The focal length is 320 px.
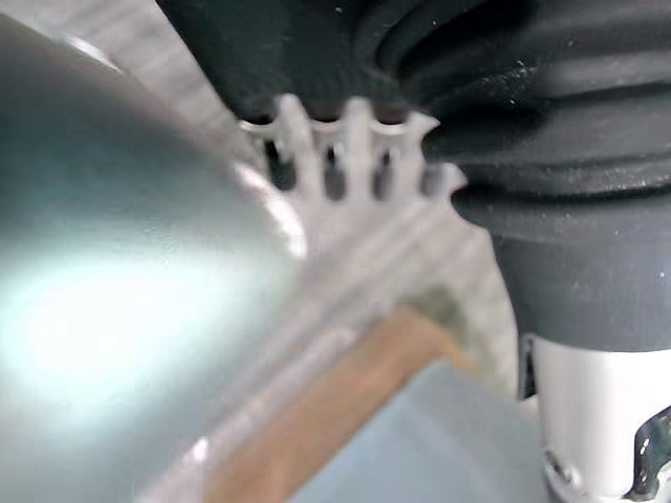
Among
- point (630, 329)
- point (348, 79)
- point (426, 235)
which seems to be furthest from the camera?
point (426, 235)

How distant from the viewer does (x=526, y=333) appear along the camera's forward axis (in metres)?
0.08

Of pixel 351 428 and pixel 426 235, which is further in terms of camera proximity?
pixel 426 235

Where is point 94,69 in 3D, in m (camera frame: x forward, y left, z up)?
(0.088, 0.071, 0.054)

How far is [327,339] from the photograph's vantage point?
2.232 ft

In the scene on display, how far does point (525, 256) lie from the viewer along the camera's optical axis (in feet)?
0.21

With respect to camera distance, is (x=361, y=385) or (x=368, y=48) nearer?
(x=368, y=48)

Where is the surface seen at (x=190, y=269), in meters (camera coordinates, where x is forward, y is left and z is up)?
(0.065, 0.032, -0.002)

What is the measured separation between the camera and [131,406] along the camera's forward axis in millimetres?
50

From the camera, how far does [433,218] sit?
2.320ft

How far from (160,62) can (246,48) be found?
56.9 centimetres

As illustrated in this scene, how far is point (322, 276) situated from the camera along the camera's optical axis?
649mm

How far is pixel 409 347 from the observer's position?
1.890ft

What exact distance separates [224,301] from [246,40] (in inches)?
2.31

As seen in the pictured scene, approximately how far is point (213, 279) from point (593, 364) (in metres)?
0.08

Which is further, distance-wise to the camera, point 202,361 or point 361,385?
point 361,385

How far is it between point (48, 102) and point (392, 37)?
8.0 centimetres

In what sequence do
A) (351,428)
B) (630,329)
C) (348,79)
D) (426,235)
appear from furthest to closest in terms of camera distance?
(426,235) → (351,428) → (348,79) → (630,329)

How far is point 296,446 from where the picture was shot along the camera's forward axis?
549 mm

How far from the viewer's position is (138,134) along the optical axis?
0.08 m

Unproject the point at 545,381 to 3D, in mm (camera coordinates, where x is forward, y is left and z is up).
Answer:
(78, -49, -29)

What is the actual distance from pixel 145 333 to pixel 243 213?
0.04 metres

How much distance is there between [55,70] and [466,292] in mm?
799
